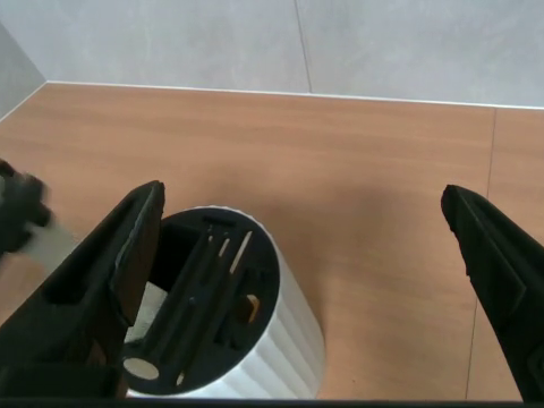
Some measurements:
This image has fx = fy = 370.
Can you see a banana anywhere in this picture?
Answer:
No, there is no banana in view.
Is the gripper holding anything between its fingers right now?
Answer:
No, the black fingers are wide open and nothing is clearly gripped between them.
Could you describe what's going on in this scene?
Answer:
Two black gripper fingers reach in from the left and right over a wood-look surface with a pale grey panelled area behind it. Near the left finger is a white, ribbed round container with a black slotted top. A blurry dark and pale object also shows at the left edge.
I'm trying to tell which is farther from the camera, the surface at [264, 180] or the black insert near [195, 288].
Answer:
The surface at [264, 180].
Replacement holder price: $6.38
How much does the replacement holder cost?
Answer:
The replacement holder costs $6.38.
